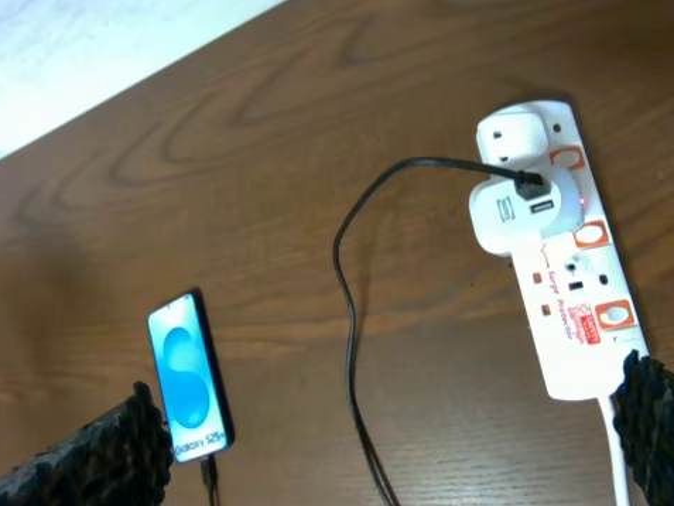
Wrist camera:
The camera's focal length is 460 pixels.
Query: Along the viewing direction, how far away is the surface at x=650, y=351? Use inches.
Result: ~11.2 inches.
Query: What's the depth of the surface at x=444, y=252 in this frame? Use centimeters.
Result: ~36.2 centimeters.
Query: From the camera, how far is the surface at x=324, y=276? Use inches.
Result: ~16.3 inches.
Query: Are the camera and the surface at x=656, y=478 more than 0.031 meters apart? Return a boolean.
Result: True
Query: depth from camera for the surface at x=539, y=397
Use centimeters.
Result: ~31.4 centimeters.
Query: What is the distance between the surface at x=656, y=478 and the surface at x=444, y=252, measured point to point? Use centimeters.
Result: ~29.4 centimeters.
